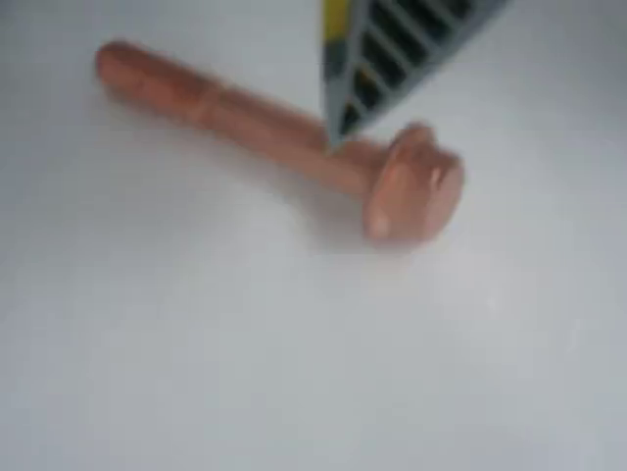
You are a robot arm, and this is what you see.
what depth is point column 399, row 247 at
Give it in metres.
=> ~0.182 m
